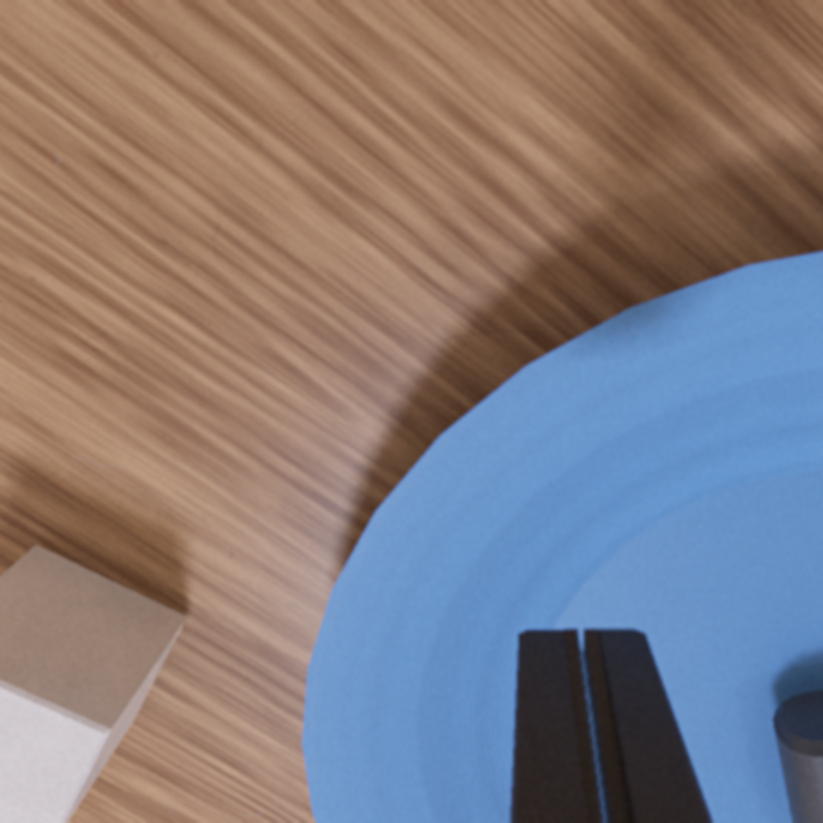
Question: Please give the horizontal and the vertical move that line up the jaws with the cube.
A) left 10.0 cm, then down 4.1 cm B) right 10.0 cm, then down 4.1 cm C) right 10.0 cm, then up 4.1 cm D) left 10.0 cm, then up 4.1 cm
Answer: A) left 10.0 cm, then down 4.1 cm

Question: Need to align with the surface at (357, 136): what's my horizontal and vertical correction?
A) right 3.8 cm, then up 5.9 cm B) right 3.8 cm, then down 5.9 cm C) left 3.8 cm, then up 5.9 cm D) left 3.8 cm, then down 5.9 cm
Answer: C) left 3.8 cm, then up 5.9 cm

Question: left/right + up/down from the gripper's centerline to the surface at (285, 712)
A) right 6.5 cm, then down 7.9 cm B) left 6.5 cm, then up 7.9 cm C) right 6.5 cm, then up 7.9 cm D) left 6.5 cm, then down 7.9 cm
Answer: D) left 6.5 cm, then down 7.9 cm

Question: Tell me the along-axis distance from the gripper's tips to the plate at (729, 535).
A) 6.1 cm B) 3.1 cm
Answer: A) 6.1 cm

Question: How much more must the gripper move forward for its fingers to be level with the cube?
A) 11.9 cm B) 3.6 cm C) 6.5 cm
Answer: B) 3.6 cm

